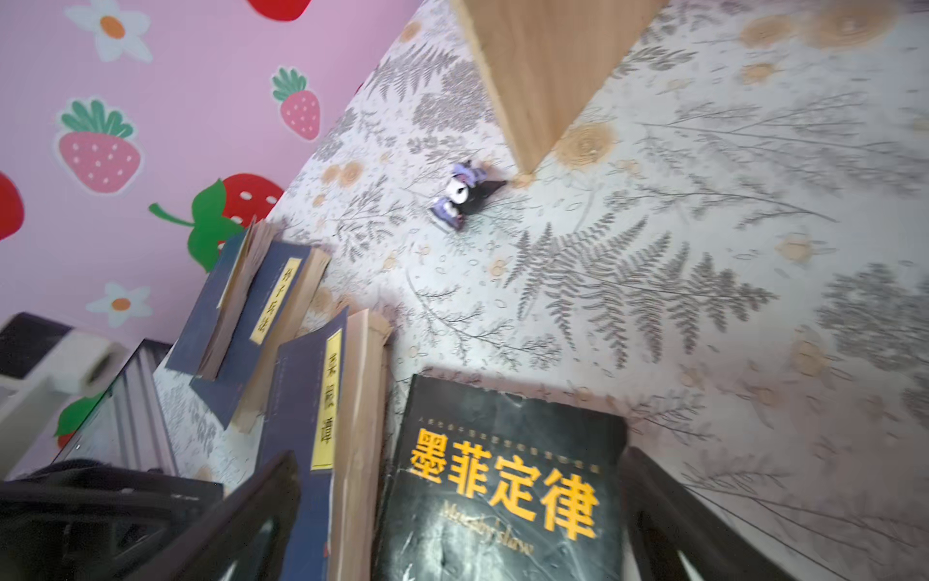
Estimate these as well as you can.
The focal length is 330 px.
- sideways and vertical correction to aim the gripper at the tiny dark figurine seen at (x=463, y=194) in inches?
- 0.2 in right and 1.1 in up should do it.
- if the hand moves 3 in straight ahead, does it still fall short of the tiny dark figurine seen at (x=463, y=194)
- Yep.
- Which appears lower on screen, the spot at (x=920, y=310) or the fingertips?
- In the image, the fingertips appear lower than the spot at (x=920, y=310).
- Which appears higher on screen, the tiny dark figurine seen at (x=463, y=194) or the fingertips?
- In the picture, the tiny dark figurine seen at (x=463, y=194) appears higher than the fingertips.
